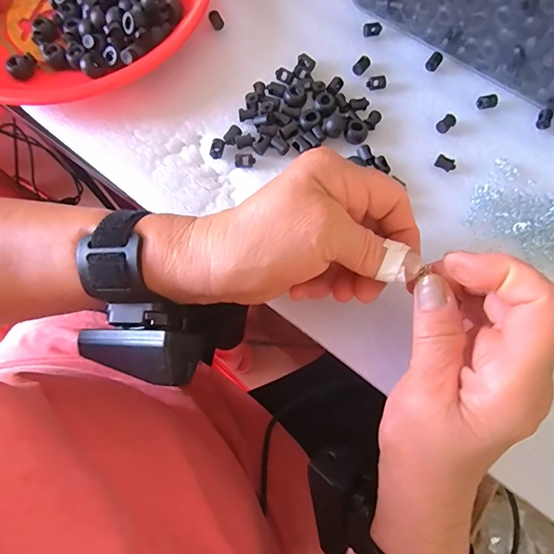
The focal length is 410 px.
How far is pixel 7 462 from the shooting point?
19.8 centimetres

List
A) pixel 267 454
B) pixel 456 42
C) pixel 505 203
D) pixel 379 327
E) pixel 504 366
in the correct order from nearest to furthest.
pixel 504 366 < pixel 379 327 < pixel 505 203 < pixel 456 42 < pixel 267 454

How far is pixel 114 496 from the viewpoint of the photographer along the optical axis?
22.6cm

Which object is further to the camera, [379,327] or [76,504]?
[379,327]

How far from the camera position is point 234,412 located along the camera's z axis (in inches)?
17.27

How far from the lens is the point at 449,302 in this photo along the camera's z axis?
0.205 m

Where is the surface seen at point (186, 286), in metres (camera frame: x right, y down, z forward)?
(-0.047, 0.005, 0.215)

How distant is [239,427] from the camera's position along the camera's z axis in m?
0.428

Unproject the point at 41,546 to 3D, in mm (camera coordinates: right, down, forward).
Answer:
(-104, 119, 183)

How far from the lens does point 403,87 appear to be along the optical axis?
0.329m

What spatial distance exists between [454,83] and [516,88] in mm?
47

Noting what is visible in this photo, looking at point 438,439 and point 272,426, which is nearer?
point 438,439

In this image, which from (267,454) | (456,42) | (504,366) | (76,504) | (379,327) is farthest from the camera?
(267,454)

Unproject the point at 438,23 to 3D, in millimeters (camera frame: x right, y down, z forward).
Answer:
(124, -195, 314)

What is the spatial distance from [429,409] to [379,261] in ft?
0.246

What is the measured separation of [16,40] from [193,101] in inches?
6.16

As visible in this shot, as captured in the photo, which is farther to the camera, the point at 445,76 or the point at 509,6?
the point at 445,76

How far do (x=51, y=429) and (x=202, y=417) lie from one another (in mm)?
165

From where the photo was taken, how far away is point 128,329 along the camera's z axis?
0.756 feet

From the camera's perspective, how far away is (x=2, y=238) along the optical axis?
0.226 meters

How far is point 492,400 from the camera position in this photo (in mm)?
167

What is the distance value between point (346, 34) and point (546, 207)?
0.209 metres

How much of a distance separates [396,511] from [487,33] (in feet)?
1.070
